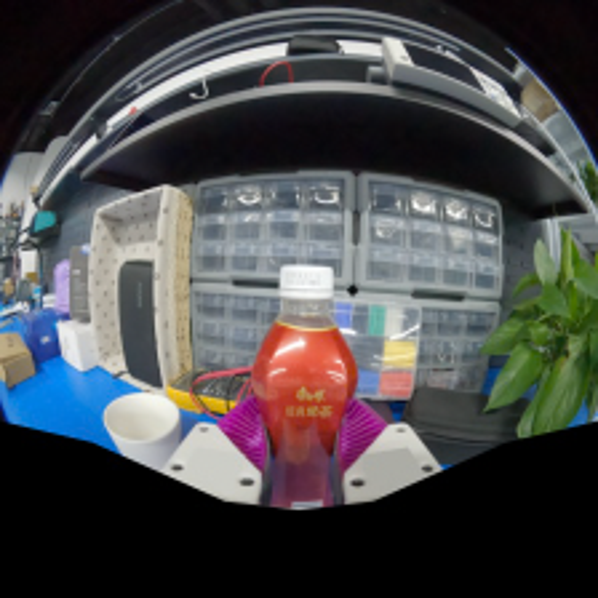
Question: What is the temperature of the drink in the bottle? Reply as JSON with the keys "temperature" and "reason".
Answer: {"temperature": null, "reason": "The photo cannot show how warm or cold the drink is."}

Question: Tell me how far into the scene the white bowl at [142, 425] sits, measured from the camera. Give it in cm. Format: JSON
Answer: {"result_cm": 18.0}

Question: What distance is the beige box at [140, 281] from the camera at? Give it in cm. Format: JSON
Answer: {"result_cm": 30.5}

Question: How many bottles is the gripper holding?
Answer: The gripper is holding one bottle.

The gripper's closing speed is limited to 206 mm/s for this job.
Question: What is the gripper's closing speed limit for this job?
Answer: The closing speed limit is 206 mm/s.

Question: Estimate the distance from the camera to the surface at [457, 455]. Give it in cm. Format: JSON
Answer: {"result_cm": 17.5}

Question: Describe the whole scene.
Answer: A gripper with purple fingers holds a bottle with a red label and a white cap at a blue work table. A white cup is to the left and a leafy green plant is to the right. Behind them are a beige bin, clear storage drawers and a dark shelf overhead.

